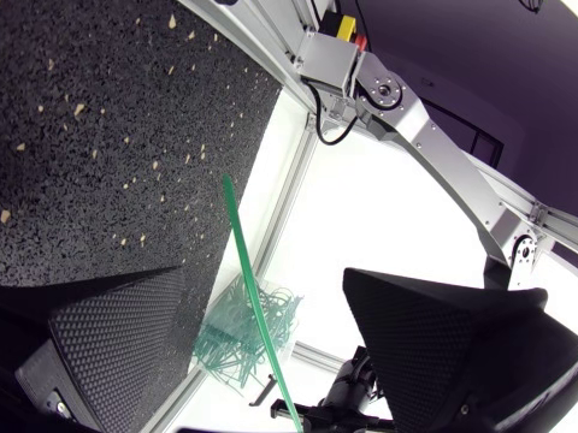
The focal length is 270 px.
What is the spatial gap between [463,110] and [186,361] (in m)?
3.006

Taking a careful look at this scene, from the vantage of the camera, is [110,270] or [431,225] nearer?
[110,270]

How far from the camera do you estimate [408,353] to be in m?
0.068

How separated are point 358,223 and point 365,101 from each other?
49.1 centimetres

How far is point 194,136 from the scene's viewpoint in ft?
0.636

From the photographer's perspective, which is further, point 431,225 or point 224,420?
point 431,225

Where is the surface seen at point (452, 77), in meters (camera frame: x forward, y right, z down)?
(2.147, 1.686, -1.363)

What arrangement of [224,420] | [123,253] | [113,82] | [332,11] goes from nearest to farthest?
[113,82], [123,253], [332,11], [224,420]

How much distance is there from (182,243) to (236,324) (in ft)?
0.942

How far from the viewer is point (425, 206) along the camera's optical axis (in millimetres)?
683

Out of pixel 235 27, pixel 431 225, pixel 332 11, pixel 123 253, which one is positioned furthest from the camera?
pixel 431 225

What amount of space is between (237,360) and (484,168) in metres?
0.736

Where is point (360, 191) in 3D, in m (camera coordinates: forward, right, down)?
(0.716, 0.193, -0.065)

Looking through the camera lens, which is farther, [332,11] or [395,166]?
[395,166]

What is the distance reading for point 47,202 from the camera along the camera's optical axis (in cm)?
8.9

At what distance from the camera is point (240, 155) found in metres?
0.299

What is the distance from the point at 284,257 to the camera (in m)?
0.810

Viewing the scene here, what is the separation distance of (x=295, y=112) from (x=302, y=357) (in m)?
0.767

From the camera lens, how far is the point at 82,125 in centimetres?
9.3

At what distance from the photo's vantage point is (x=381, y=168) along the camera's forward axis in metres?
0.689

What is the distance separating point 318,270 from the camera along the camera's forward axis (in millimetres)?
795

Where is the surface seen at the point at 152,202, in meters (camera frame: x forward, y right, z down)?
(0.176, -0.096, -0.009)

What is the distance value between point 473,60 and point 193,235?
2525mm
